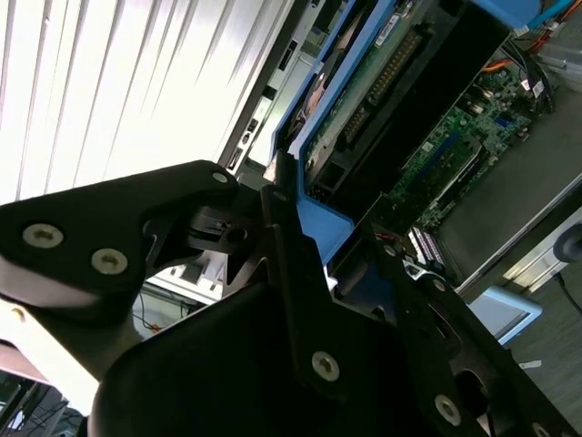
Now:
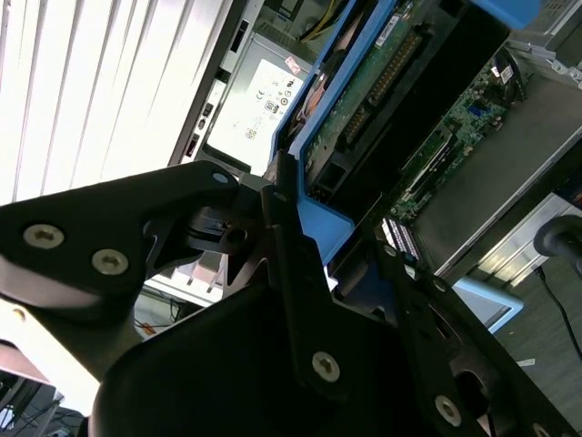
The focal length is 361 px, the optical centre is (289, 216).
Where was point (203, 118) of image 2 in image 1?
[247, 133]
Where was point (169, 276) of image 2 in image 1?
[192, 281]
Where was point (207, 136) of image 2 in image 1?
[250, 150]
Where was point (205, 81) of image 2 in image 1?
[252, 98]
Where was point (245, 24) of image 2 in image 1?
[294, 43]
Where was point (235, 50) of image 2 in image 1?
[282, 68]
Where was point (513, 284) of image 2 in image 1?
[531, 289]
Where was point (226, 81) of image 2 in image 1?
[272, 98]
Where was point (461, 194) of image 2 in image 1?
[487, 203]
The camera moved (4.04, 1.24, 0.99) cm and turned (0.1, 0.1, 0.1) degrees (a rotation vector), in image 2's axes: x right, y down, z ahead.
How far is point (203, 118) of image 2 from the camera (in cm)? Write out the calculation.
In image 1: (247, 133)
Lens distortion: small
Without the rotation = (247, 133) rotated by (-0.1, -0.1, -0.1) degrees = (246, 134)
Disparity in x = 246 - 203 = 43 px
Pixels from centre = 246 - 289 = -43 px
Depth = (focal length · move right - pixels from centre · move ahead) / disparity = (361 · 4.04 - (-43) · 0.99) / 43 = (1458.44 - (-42.57)) / 43 = 1501.01 / 43 = 34.9 cm
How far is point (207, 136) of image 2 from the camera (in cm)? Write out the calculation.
In image 1: (250, 150)
Lens distortion: small
Without the rotation = (250, 150) rotated by (-0.1, -0.1, -0.1) degrees = (249, 151)
Disparity in x = 249 - 207 = 42 px
Pixels from centre = 249 - 289 = -40 px
Depth = (focal length · move right - pixels from centre · move ahead) / disparity = (361 · 4.04 - (-40) · 0.99) / 42 = (1458.44 - (-39.6)) / 42 = 1498.04 / 42 = 35.7 cm
